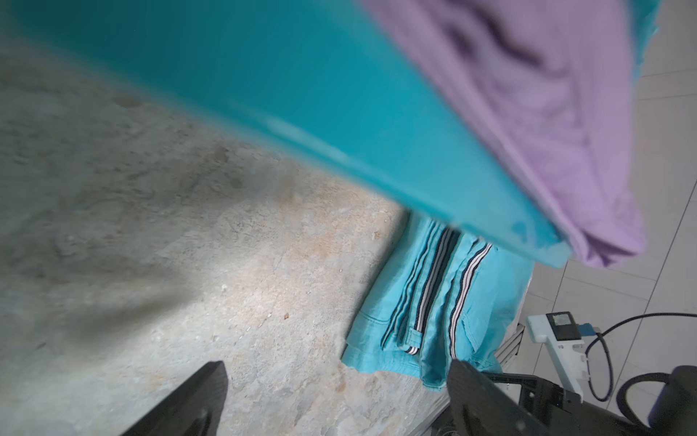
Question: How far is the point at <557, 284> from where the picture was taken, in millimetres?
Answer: 554 mm

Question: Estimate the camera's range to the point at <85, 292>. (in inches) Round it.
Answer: 4 in

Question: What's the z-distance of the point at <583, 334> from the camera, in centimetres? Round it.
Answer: 30 cm

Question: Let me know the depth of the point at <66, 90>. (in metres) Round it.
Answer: 0.08 m

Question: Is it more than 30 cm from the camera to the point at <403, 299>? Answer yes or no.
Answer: No

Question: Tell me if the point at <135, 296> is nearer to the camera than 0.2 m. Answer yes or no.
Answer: Yes

